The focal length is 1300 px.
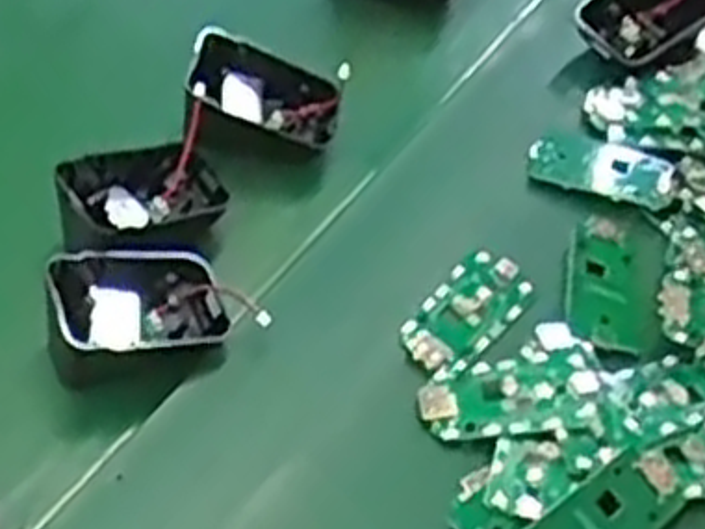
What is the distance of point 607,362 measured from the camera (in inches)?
20.51

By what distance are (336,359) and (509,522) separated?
0.297 feet

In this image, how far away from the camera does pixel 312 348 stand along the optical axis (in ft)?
1.660

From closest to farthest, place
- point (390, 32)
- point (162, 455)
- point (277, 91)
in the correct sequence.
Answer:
point (162, 455), point (277, 91), point (390, 32)

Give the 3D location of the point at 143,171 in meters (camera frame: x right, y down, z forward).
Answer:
(-0.088, -0.039, 0.542)

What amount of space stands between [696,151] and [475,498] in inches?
8.00

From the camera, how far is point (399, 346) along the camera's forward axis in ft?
1.687

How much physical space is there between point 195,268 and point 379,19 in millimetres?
210

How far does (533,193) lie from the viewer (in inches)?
22.63

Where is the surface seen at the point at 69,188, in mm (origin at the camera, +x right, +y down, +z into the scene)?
(-115, -31, 520)

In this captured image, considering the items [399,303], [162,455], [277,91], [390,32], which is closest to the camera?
[162,455]

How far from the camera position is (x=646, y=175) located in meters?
0.579

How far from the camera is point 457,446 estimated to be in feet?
1.611

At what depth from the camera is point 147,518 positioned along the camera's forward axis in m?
0.457

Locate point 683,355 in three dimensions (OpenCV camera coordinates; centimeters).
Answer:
(12.8, 3.5, 52.4)

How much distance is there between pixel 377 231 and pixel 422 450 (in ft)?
0.332

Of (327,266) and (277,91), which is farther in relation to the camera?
(277,91)

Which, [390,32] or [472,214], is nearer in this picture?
[472,214]

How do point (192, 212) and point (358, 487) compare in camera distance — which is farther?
point (192, 212)

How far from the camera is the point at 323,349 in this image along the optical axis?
19.98 inches

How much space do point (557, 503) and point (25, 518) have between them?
0.192 m

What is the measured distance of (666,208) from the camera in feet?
1.879

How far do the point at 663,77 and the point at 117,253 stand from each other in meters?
0.269
